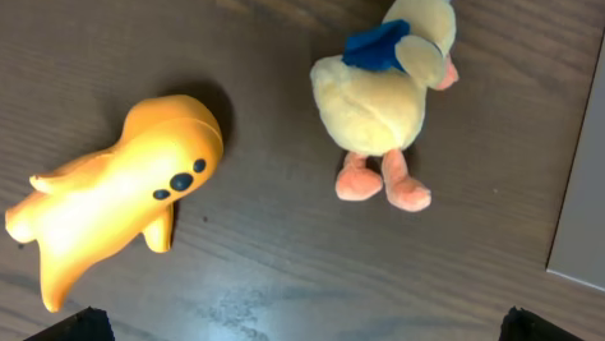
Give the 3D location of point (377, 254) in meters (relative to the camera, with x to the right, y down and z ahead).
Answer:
(0.055, 0.062, 0.302)

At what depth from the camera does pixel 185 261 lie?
0.985 feet

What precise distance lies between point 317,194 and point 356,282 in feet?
0.23

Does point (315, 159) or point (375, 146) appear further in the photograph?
point (315, 159)

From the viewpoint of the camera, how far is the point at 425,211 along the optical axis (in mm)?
304

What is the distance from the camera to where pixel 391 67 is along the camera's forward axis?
24.7cm

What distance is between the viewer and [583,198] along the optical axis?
286 millimetres

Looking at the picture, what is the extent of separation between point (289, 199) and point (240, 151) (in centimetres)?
5.0

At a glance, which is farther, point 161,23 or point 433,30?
point 161,23

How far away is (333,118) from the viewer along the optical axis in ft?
0.83

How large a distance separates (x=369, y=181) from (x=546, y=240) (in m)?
0.14

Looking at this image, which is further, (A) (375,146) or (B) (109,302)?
(B) (109,302)

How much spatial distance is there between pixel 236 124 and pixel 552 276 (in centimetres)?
25.9

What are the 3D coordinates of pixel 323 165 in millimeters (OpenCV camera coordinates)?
(15, -3, 304)

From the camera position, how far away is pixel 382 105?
0.24 meters

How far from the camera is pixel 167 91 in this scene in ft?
1.00

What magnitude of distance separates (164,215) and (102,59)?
4.95 inches

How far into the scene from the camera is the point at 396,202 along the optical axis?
0.863 feet

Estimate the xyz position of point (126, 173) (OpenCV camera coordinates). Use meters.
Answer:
(-0.101, 0.002, 0.238)

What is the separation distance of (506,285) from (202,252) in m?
0.23

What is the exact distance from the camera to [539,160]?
1.004ft
